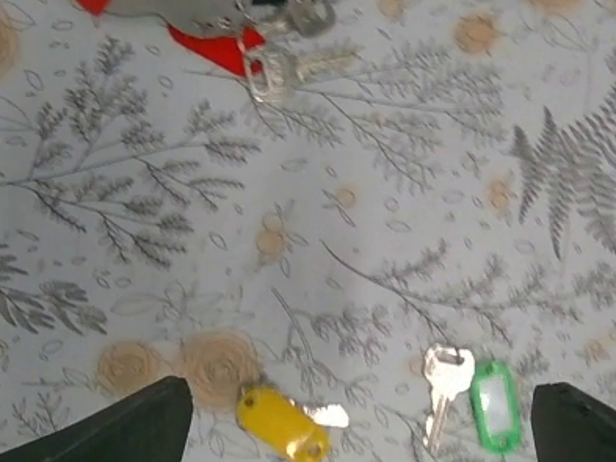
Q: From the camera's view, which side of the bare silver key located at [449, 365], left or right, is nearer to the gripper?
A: left
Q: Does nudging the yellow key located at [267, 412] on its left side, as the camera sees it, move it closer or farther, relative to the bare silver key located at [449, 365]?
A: closer
